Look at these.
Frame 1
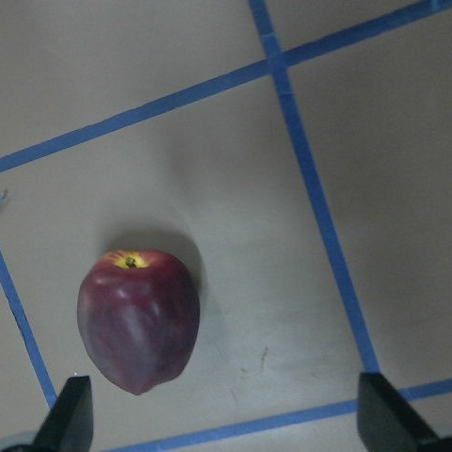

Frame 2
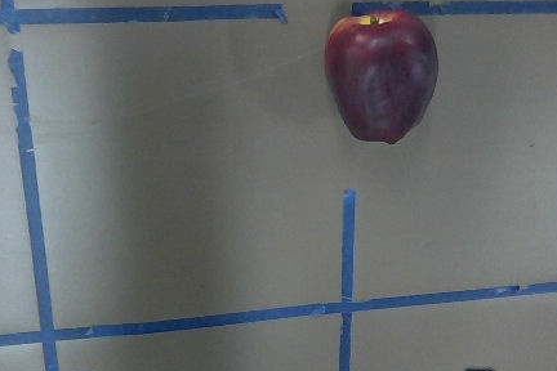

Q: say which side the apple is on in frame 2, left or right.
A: right
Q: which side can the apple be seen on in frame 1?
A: left
